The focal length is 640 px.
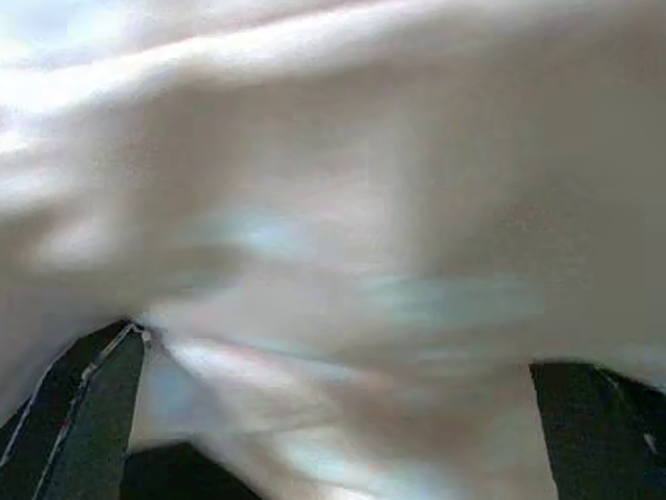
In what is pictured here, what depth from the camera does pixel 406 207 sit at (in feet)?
0.227

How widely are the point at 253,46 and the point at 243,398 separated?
69 mm

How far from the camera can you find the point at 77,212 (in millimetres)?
72

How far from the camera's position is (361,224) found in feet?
0.233

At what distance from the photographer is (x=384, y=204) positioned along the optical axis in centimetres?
6.9

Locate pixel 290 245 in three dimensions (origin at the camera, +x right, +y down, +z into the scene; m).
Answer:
(-0.005, -0.001, 0.077)

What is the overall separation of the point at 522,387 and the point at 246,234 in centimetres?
5.2

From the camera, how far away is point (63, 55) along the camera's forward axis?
0.225 ft

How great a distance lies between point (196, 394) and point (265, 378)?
0.015 meters

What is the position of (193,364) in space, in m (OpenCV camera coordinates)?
(-0.025, 0.020, 0.111)

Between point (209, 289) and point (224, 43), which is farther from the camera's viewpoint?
point (209, 289)

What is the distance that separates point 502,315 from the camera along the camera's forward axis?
7.9 centimetres

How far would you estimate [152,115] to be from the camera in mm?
65

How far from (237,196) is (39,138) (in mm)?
23

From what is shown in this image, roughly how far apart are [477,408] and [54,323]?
0.067 m

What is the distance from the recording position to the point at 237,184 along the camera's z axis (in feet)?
0.230

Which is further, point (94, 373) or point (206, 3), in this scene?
point (94, 373)

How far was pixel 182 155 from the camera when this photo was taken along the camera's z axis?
0.067m

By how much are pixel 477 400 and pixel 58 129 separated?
0.239 feet

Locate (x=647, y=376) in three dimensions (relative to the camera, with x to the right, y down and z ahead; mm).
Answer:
(42, 17, 88)

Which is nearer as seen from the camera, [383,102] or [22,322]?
[383,102]
